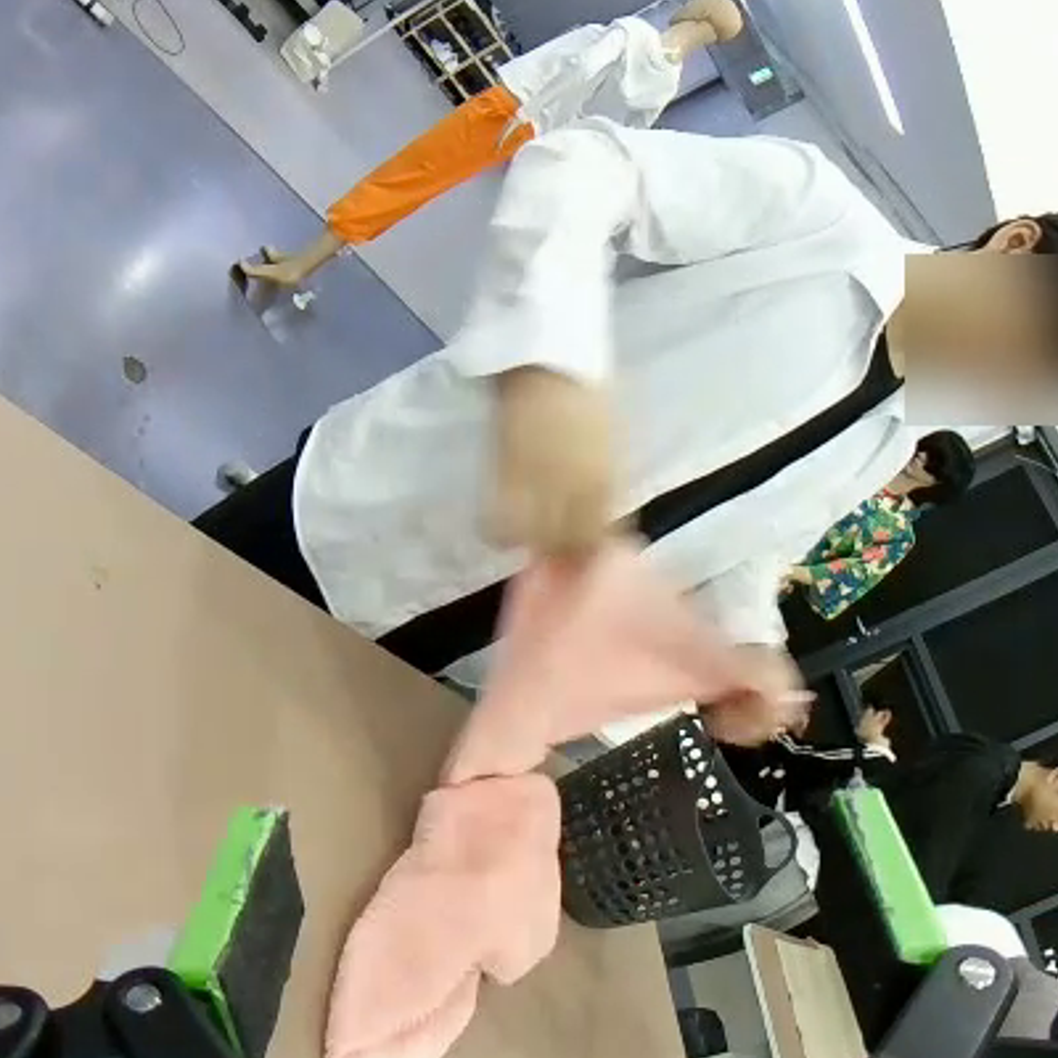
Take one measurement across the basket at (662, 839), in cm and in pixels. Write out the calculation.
True size ≈ 20.9 cm
Edge pixels: (613, 749), (699, 910)
Size in the image = √((699 - 613)² + (910 - 749)²) = 183 px
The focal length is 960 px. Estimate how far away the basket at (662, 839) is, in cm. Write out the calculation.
Distance from the camera = focal length · true size / size in the image = 960 · 20.9 / 183 = 109.6 cm
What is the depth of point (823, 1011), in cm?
216.9
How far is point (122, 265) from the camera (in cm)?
225.3
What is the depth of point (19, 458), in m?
0.608
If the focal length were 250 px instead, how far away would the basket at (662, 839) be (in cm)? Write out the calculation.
Distance from the camera = focal length · true size / size in the image = 250 · 20.9 / 183 = 28.6 cm
